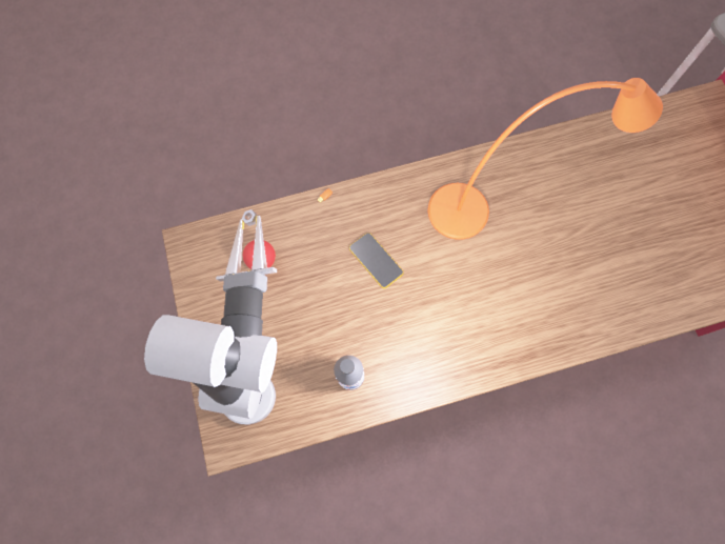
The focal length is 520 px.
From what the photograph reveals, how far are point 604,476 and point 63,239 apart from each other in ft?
7.11

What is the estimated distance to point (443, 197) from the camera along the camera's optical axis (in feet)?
4.49

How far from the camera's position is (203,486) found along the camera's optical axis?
68.63 inches

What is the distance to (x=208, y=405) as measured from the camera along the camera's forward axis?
1.04m

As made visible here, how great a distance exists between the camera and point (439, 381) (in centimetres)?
123.5

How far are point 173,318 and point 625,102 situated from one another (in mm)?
887

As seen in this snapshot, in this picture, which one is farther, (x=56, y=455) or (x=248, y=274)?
(x=56, y=455)

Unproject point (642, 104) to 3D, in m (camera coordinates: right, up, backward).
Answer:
(0.515, 0.308, -0.962)

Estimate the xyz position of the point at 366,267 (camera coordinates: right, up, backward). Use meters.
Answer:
(0.011, 0.010, -1.321)

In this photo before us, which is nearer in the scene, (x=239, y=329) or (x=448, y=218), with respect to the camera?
(x=239, y=329)

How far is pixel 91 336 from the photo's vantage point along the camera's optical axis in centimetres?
191.6

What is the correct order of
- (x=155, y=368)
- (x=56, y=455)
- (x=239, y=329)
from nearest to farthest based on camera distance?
1. (x=155, y=368)
2. (x=239, y=329)
3. (x=56, y=455)

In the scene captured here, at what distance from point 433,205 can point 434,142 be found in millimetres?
867

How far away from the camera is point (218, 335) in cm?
78.8

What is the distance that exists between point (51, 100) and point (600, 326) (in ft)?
7.62

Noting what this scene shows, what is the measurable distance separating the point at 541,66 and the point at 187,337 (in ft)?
6.70

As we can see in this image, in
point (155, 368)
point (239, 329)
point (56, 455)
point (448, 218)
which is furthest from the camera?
point (56, 455)

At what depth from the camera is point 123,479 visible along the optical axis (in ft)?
5.76

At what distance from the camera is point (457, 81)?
2.23 metres

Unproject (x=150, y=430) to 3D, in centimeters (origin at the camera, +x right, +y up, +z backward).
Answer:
(-74.0, -55.6, -180.5)

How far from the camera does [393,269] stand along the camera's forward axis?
1317mm

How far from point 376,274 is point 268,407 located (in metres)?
0.42

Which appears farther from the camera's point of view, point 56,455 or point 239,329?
point 56,455
